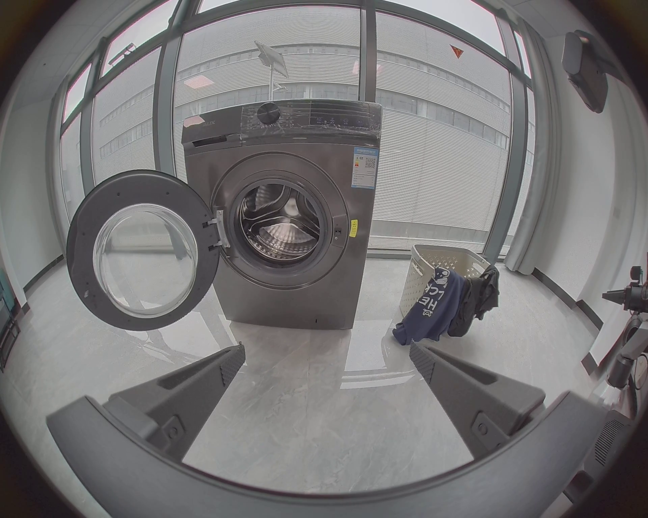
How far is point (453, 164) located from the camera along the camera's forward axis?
3.607 ft

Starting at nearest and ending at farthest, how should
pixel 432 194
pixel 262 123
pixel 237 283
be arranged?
pixel 262 123 < pixel 237 283 < pixel 432 194

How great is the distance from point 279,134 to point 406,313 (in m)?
0.895

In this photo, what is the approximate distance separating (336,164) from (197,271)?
525 mm

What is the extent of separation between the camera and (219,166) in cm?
43.5

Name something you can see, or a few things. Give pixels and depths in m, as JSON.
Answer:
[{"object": "washing machine", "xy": [290, 215], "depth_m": 0.566}, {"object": "basket", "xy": [439, 259], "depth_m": 0.808}]

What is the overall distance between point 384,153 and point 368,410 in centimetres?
143.2

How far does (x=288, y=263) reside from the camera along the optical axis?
0.647 meters

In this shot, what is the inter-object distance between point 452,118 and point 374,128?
1.271 m

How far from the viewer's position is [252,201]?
0.544m

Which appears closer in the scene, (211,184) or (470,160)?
(211,184)

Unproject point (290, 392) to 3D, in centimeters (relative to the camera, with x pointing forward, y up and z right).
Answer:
(51.1, -46.1, -11.7)

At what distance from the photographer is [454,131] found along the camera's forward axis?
96.8 centimetres

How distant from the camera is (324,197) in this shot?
1.618 feet

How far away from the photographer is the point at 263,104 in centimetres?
35.4

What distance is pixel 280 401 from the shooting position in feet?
1.565

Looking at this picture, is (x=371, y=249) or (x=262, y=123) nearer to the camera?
(x=262, y=123)

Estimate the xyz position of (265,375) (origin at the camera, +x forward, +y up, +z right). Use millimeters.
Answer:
(556, -431, -215)
